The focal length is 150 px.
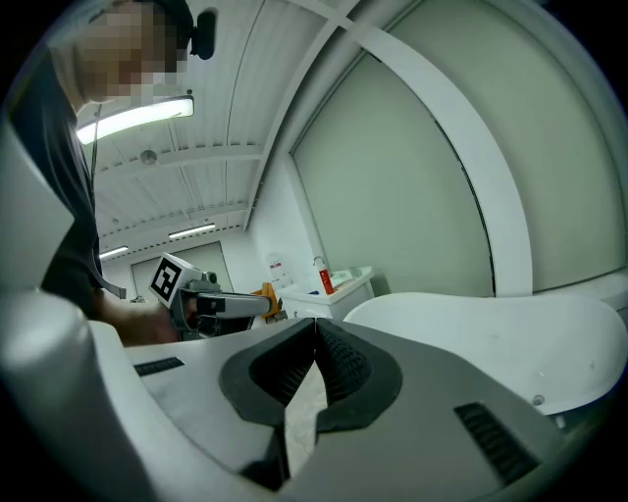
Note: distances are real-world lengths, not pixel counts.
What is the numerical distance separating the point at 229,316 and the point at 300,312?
48.42 inches

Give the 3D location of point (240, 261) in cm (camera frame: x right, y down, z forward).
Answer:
(-275.9, 48.2, 523.4)

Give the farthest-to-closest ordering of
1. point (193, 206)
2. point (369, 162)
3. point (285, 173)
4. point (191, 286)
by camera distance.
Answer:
point (193, 206)
point (285, 173)
point (369, 162)
point (191, 286)

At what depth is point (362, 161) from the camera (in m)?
1.111

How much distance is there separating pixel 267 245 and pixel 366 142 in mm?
3003

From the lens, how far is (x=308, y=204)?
74.35 inches

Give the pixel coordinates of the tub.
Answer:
[491, 333]

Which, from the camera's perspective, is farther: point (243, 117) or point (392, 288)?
point (243, 117)

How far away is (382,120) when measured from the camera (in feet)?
2.793

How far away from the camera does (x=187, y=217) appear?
276.3 cm

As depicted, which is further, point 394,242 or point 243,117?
point 243,117

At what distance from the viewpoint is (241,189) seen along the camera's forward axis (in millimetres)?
3004

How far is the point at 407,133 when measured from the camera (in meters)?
0.756

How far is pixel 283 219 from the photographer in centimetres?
229.2

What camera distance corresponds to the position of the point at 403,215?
96.7 centimetres

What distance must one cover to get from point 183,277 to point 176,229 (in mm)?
4757

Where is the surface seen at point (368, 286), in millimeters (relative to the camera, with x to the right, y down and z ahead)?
(423, 301, 1109)

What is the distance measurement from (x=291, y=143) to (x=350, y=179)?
3.657 ft
